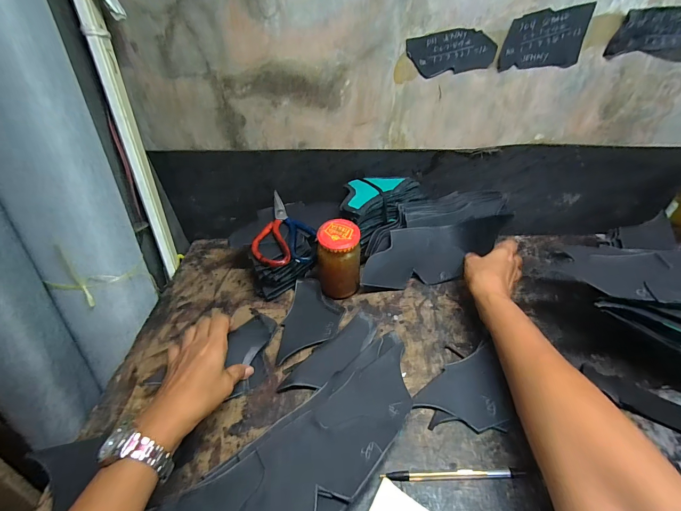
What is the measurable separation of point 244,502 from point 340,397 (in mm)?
132

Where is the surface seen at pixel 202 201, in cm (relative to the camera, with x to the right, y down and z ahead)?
(-27.9, -10.9, 65.5)

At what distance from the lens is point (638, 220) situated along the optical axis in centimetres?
60.9

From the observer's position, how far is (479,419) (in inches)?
14.28

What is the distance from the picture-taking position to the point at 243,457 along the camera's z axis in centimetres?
33.0

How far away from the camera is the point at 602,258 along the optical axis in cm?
40.9

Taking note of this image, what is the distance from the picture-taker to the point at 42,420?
1.432 feet

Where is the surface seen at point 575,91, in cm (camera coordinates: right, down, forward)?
(34.7, -24.2, 47.8)

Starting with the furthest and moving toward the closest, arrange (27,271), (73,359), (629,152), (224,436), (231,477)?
(629,152) > (73,359) > (27,271) > (224,436) > (231,477)

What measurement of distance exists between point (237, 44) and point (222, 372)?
17.60 inches

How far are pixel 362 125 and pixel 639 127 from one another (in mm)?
432

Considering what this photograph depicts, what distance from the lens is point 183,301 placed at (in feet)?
1.687

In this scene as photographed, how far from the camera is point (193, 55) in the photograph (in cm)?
48.2

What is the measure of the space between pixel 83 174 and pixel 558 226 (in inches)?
30.02

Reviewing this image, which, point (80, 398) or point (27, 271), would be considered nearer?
point (27, 271)

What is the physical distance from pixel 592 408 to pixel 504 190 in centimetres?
42.0

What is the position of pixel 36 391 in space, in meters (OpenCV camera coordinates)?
(-0.398, 0.178, 0.424)

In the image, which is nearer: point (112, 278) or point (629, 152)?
point (112, 278)

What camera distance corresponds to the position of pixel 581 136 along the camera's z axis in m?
0.520

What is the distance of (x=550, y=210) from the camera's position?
0.604 m

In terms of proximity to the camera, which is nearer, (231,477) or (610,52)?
(231,477)

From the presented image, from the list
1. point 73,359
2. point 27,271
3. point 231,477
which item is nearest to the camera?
point 231,477

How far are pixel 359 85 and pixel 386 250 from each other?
0.841 feet
